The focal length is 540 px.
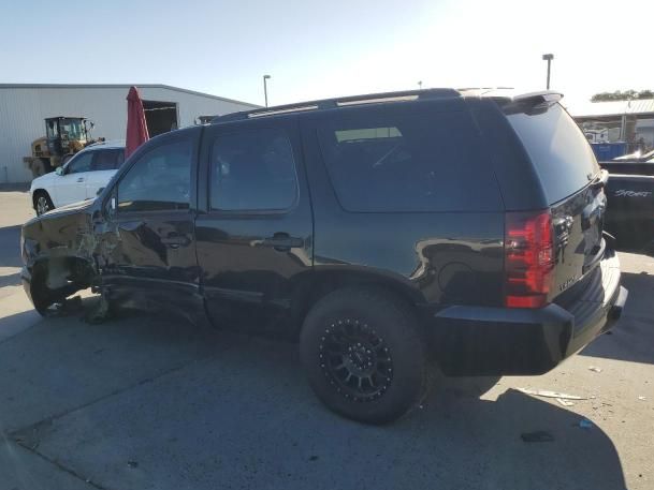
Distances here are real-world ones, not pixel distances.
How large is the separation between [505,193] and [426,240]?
18.7 inches

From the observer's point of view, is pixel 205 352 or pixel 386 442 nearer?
pixel 386 442

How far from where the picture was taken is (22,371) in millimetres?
4442

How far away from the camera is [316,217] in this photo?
132 inches

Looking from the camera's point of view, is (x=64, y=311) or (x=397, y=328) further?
(x=64, y=311)

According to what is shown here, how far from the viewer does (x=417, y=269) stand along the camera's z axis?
3.00 metres

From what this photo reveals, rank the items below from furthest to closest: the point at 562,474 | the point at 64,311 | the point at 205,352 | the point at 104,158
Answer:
the point at 104,158 > the point at 64,311 > the point at 205,352 > the point at 562,474

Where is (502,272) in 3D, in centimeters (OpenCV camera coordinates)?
(90, 14, 278)

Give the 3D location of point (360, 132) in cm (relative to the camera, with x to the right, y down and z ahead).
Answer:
(20, -69, 332)

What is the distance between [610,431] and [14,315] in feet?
19.5

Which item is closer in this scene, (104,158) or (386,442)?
(386,442)

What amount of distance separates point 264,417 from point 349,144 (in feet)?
6.08

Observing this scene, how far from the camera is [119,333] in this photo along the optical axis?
207 inches

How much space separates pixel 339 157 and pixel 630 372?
2729 mm

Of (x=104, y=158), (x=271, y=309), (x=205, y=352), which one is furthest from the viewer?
(x=104, y=158)

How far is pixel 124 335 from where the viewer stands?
5215 millimetres

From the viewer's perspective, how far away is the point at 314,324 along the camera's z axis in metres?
3.42

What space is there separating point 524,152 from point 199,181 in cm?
228

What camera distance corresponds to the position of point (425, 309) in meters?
3.02

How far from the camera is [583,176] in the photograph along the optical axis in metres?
3.40

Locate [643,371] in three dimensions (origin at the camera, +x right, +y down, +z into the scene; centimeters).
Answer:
(236, 94, 403)

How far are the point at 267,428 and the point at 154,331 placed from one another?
231 centimetres

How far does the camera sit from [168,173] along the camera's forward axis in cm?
427
